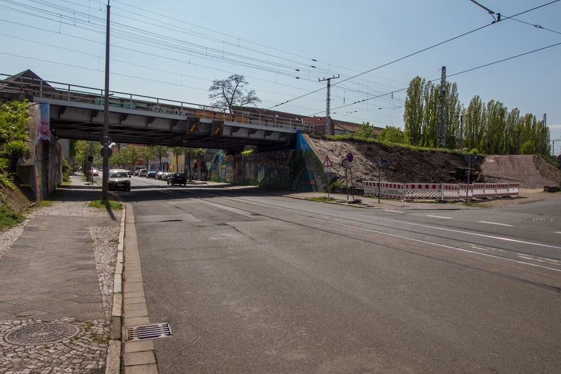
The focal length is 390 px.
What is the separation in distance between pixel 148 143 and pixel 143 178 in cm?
3934

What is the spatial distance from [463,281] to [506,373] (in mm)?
3030

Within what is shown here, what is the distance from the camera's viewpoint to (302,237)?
10.3m

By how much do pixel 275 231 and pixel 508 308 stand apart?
22.8ft

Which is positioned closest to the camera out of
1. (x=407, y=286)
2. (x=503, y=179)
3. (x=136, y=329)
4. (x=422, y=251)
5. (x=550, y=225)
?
(x=136, y=329)

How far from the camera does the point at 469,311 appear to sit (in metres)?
4.95

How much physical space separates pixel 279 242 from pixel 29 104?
1896 cm

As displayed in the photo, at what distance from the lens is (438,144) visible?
154 feet

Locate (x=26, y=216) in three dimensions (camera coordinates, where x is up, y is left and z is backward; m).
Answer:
(-0.92, 8.01, -12.11)

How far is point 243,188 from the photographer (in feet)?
134

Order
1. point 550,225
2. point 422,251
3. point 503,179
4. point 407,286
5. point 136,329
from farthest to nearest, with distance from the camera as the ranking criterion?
point 503,179, point 550,225, point 422,251, point 407,286, point 136,329

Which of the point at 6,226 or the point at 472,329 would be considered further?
the point at 6,226

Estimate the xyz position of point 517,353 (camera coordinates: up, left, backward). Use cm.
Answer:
(-161, -230, -382)

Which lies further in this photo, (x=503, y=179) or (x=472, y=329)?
(x=503, y=179)

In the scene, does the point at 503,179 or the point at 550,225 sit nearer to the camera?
the point at 550,225

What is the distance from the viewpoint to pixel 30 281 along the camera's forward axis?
565 cm

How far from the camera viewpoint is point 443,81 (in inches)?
1559

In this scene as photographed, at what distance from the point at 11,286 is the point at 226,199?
18.9 metres

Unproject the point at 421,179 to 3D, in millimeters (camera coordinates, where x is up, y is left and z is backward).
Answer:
(781, -13873, -38136)

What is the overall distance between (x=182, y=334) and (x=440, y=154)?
1769 inches

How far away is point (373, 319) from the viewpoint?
4.63 m

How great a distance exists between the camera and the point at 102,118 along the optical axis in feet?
85.4

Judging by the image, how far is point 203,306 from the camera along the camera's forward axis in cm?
507
